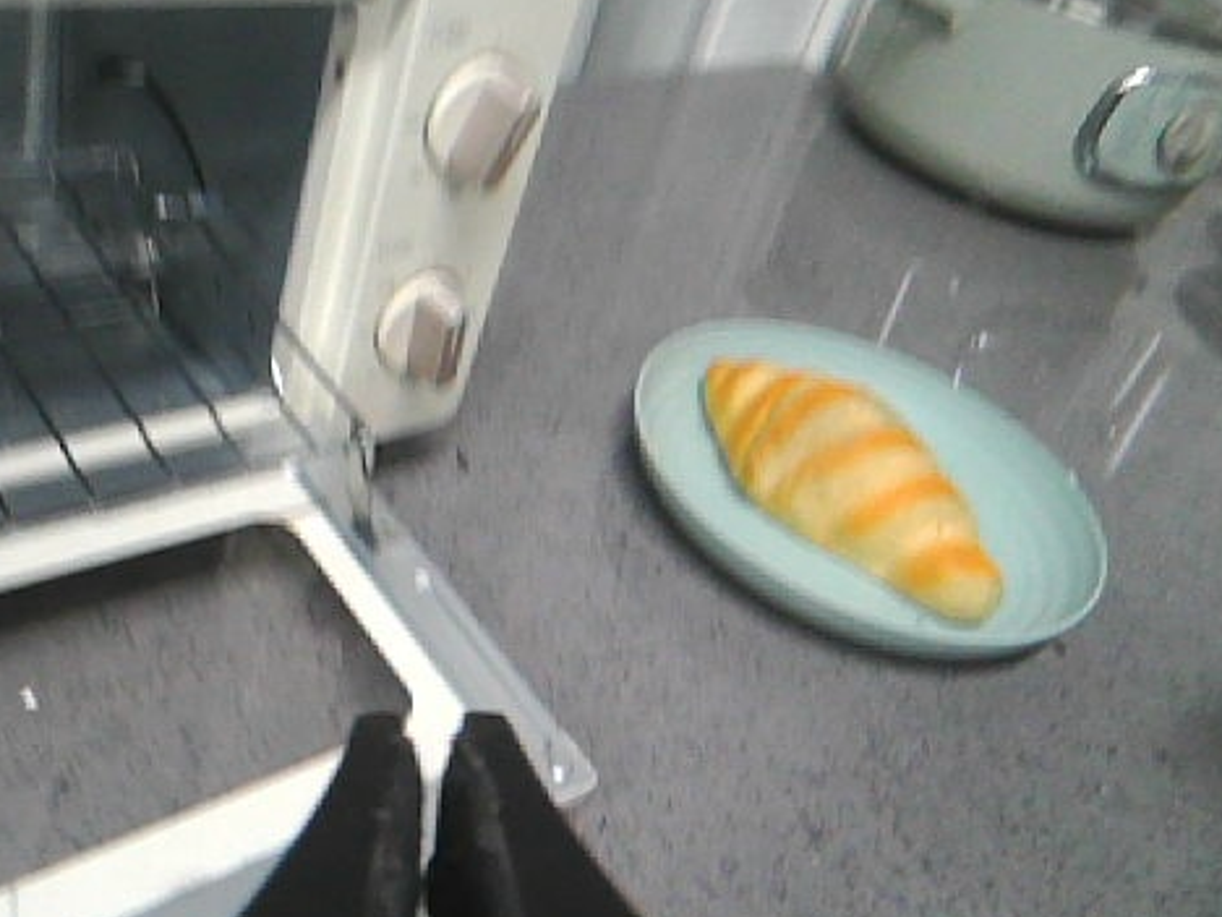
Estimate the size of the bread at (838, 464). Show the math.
True span ≈ 13.8 cm
Opposite edges: (707, 382), (997, 563)
Span in pixels = √((997 - 707)² + (563 - 382)²) = 342 px
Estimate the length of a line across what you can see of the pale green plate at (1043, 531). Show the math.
True span ≈ 19.9 cm
Opposite edges: (637, 379), (1090, 605)
Span in pixels = √((1090 - 637)² + (605 - 379)²) = 506 px
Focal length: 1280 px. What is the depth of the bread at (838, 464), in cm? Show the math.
Depth = focal length × true span / span in pixels = 1280 × 13.8 / 342 = 51.6 cm
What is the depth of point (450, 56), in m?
0.37
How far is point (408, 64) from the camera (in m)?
0.37
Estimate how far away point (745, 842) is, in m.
0.40
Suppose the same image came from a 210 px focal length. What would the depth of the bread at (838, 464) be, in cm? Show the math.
Depth = focal length × true span / span in pixels = 210 × 13.8 / 342 = 8.5 cm
